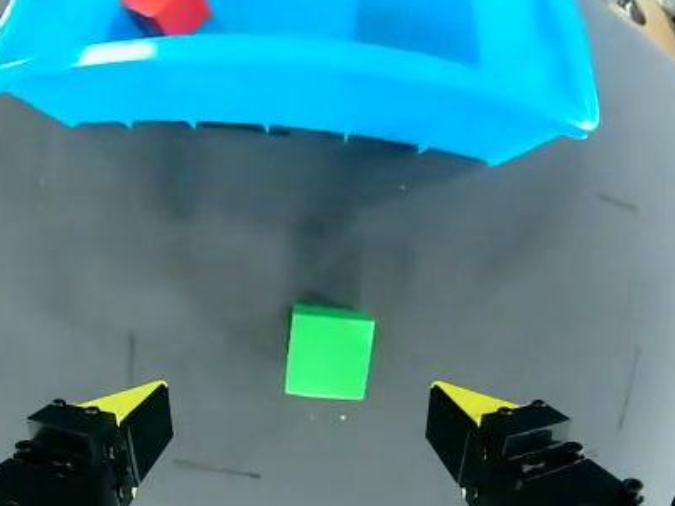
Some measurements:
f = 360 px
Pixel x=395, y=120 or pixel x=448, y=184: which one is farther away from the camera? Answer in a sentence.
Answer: Pixel x=448, y=184 is further.
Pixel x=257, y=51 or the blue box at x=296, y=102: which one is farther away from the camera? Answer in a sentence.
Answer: The blue box at x=296, y=102 is further.
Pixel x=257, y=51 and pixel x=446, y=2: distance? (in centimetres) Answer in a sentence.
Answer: I get 14.5 centimeters.
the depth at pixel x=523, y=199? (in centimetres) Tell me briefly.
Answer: 16.1 centimeters.
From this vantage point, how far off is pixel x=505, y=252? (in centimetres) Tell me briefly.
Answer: Roughly 15.9 centimeters from the viewpoint.
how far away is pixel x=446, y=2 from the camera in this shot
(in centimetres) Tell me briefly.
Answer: 15.8 centimeters.
